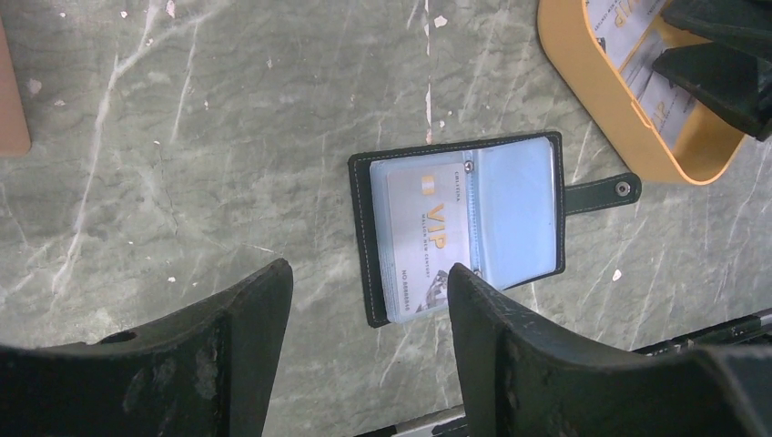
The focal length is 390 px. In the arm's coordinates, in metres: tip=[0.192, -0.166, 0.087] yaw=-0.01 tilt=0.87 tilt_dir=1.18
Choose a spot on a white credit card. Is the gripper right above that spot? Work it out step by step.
White credit card: at (427, 188)
Spot straight below the gripper: (316, 238)
Error right in the image ≈ 0.063 m
Error up in the image ≈ 0.029 m
Image right, in the arm's axes = (cos(yaw), sin(yaw)) = (cos(-0.01), sin(-0.01)) = (1.000, -0.010)
Image up, in the arm's axes = (-sin(yaw), cos(yaw)) = (0.010, 1.000)
Move = error right × image right + error up × image up = 0.063 × (1.000, -0.010) + 0.029 × (0.010, 1.000) = (0.063, 0.028) m
Target = tip + move = (0.192, -0.166) + (0.063, 0.028) = (0.255, -0.138) m
Length of the move = √(0.063² + 0.028²) = 0.069 m
Lined up (within 0.02 m)? 0.069 ≥ 0.02, so no
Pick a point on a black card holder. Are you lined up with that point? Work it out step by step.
Black card holder: at (614, 191)
Spot straight below the gripper: (316, 238)
Error right in the image ≈ 0.209 m
Error up in the image ≈ 0.027 m
Image right, in the arm's axes = (cos(yaw), sin(yaw)) = (cos(-0.01), sin(-0.01)) = (1.000, -0.010)
Image up, in the arm's axes = (-sin(yaw), cos(yaw)) = (0.010, 1.000)
Move = error right × image right + error up × image up = 0.209 × (1.000, -0.010) + 0.027 × (0.010, 1.000) = (0.209, 0.025) m
Target = tip + move = (0.192, -0.166) + (0.209, 0.025) = (0.401, -0.141) m
Length of the move = √(0.209² + 0.025²) = 0.210 m
Lined up (within 0.02 m)? 0.210 ≥ 0.02, so no
